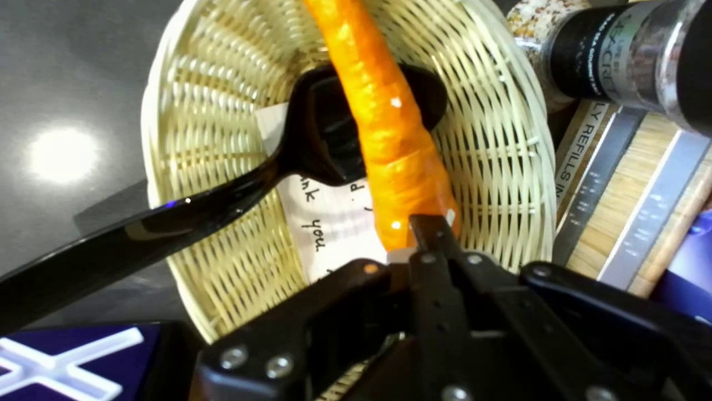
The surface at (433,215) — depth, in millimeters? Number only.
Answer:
169
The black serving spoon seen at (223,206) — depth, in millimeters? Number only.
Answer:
167
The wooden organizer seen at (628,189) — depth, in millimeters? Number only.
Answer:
191
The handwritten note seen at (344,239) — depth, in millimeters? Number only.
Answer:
220
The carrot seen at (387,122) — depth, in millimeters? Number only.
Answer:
158
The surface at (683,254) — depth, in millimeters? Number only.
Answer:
170
